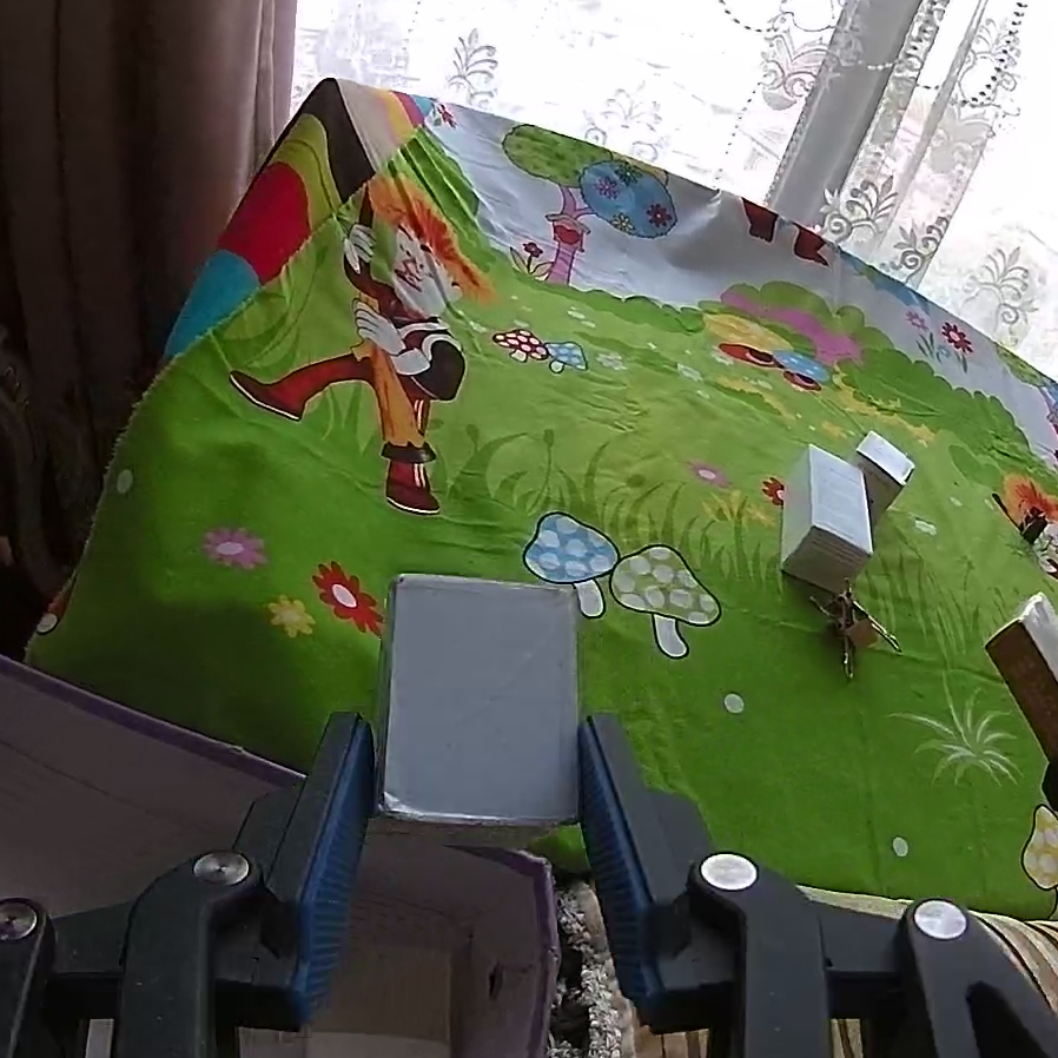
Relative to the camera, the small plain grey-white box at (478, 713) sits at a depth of 12 cm.
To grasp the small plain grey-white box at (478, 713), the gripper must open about 3 cm.
